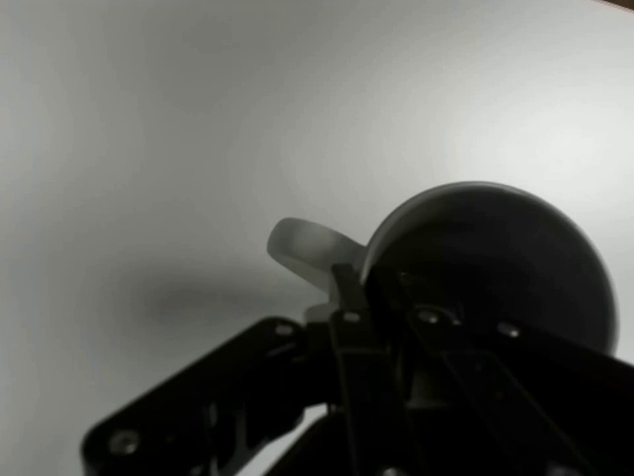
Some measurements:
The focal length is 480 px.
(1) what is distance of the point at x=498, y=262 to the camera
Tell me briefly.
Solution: Approximately 21.7 centimetres.
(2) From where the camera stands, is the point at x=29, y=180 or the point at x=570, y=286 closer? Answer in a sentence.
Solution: Pretty sure it's the point at x=570, y=286.
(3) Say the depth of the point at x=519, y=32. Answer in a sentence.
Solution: It's roughly 30.6 centimetres from the lens.
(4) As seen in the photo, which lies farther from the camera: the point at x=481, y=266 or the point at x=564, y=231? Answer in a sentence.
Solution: The point at x=481, y=266 lies farther out.
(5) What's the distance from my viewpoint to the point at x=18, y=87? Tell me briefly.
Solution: 26.8 centimetres.
